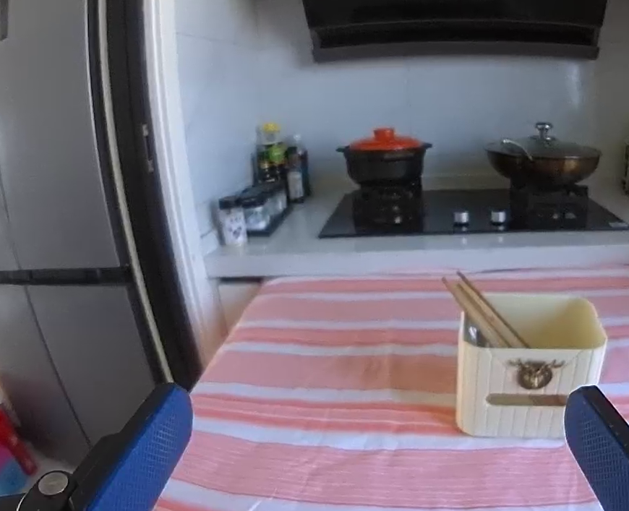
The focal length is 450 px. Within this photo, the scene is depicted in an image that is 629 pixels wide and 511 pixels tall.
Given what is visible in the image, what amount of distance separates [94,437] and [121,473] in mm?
1473

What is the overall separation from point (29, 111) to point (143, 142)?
395 millimetres

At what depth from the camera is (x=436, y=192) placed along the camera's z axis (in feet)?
4.303

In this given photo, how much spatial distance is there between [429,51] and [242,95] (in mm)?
561

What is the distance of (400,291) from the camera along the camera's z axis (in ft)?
2.711

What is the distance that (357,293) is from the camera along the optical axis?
84.8 centimetres

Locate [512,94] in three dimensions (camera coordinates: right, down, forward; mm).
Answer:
(607, -511, 1232)

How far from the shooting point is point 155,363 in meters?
1.057

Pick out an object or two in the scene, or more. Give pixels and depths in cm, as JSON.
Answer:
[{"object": "cream ribbed utensil holder", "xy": [530, 366], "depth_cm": 39.8}, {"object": "pink-striped tablecloth", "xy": [351, 506], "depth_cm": 39.0}, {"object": "red-lidded pot", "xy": [384, 159], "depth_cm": 106.4}, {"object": "fridge", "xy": [26, 188], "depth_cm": 97.9}, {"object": "wok", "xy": [543, 159], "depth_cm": 91.6}, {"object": "stove", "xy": [471, 213], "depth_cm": 105.5}]

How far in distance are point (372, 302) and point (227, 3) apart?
2.948 ft

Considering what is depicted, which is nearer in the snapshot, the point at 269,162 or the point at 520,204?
the point at 520,204

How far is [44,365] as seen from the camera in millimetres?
1193

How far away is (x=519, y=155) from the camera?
37.10 inches

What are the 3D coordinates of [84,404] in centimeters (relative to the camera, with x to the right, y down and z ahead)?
(-72.6, 45.0, 120.3)

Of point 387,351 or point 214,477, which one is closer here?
point 214,477

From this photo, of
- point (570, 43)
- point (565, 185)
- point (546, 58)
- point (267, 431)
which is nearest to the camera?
point (267, 431)

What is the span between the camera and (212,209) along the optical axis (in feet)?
3.428

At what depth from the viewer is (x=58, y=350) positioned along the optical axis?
1.145 metres
